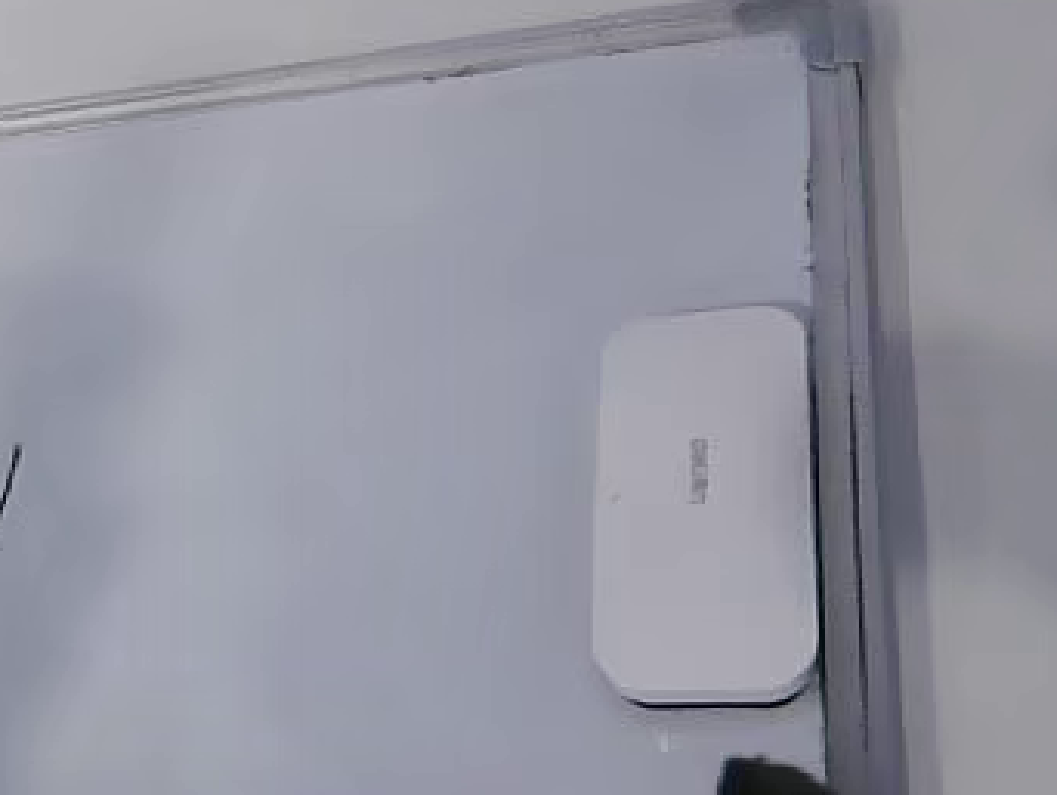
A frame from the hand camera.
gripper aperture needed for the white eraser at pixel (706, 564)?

around 6.3 centimetres

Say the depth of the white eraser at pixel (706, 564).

around 45.4 centimetres

